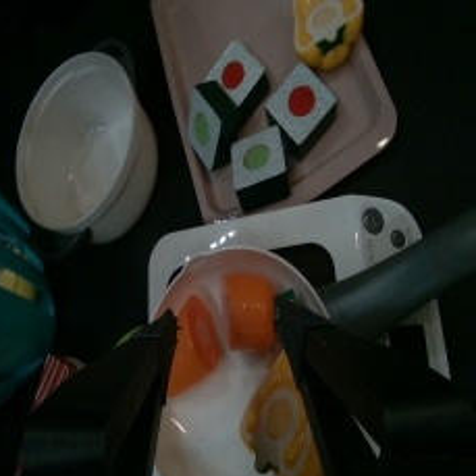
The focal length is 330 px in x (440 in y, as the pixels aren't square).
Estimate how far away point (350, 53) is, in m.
0.246
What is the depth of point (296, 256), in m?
0.213
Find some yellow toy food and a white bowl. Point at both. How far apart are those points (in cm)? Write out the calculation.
Yellow toy food: at (327, 32), depth ≈ 23.3 cm
White bowl: at (86, 150), depth ≈ 31.1 cm
Offset in the image plane ≈ 20.8 cm
Depth offset = 31.1 − 23.3 = 7.8 cm
Distance = √(offset in the image plane² + depth offset²) = √(20.8² + 7.8²) = 22.2 cm
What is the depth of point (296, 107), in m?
0.234
